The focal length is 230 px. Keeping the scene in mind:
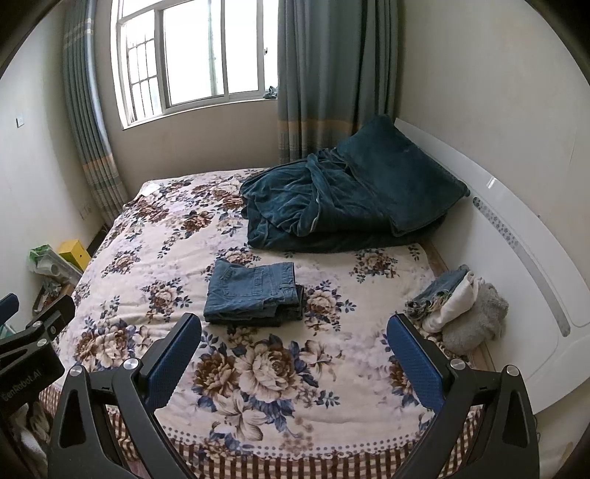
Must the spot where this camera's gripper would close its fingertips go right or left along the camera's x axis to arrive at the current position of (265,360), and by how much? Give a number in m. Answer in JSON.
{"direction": "left", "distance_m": 0.083}

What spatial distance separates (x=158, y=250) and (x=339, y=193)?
86.7cm

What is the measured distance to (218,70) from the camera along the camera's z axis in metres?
1.260

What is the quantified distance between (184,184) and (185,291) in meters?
0.930

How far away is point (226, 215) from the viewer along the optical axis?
3.653 feet

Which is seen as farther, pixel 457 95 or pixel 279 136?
pixel 279 136

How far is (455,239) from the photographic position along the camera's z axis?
843 mm

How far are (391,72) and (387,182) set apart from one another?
100.7 cm

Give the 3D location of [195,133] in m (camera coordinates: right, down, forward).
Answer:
(-0.750, -0.907, 1.469)

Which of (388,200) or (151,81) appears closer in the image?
(388,200)

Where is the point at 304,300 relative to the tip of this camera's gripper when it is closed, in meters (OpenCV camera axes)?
(0.037, 0.137, 0.638)

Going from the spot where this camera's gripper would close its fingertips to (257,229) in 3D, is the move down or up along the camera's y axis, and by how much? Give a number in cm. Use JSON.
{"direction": "up", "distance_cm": 12.7}

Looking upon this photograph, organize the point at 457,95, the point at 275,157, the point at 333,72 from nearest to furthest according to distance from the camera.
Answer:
the point at 457,95 < the point at 333,72 < the point at 275,157

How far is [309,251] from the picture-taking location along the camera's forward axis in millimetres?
924

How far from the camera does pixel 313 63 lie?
3.696 feet

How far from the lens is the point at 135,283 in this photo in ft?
2.581

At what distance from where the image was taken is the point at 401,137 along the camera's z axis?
948mm

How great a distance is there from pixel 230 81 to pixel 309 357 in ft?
6.083

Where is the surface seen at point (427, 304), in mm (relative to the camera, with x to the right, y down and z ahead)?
(460, 186, 660)

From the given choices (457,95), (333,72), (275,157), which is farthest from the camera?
(275,157)

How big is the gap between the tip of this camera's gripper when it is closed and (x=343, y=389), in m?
0.557

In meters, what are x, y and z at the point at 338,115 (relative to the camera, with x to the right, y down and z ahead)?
(0.329, -0.977, 1.415)

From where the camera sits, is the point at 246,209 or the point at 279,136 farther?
the point at 279,136

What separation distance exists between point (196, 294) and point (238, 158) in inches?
49.13

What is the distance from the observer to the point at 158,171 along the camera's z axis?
1649 millimetres

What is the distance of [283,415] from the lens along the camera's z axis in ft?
1.602

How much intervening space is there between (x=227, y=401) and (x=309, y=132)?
1626mm
